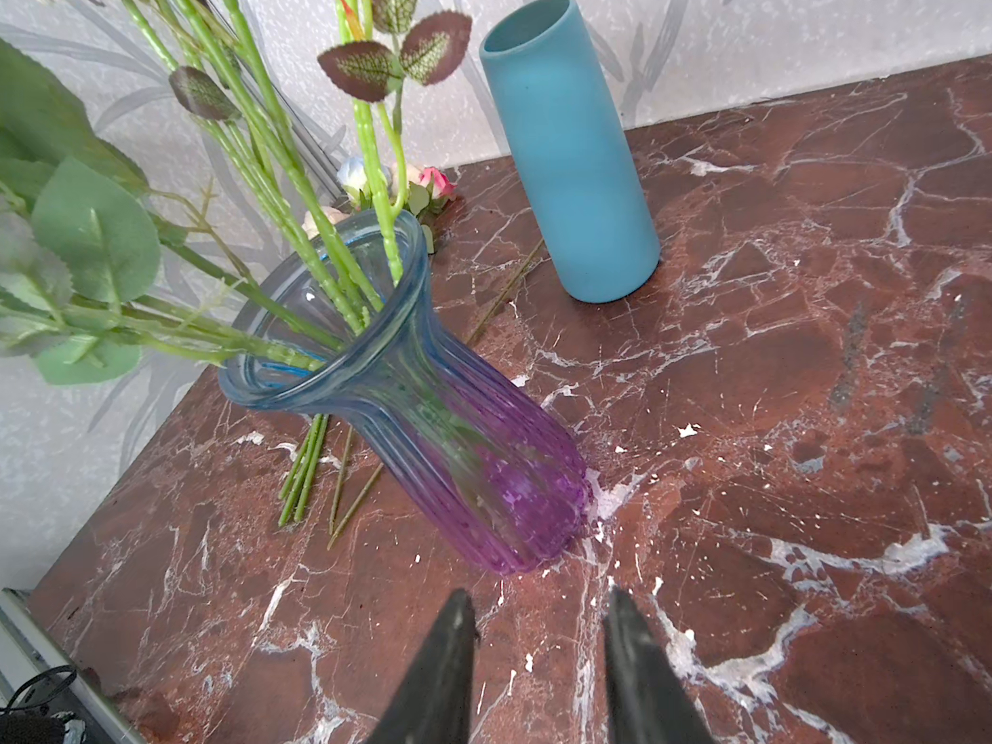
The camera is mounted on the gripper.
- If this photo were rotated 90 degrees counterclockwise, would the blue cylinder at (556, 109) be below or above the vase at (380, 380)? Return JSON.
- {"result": "above"}
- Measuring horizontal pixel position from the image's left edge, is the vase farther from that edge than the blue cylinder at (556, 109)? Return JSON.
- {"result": "no"}
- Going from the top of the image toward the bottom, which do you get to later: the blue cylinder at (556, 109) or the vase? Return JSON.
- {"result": "the vase"}
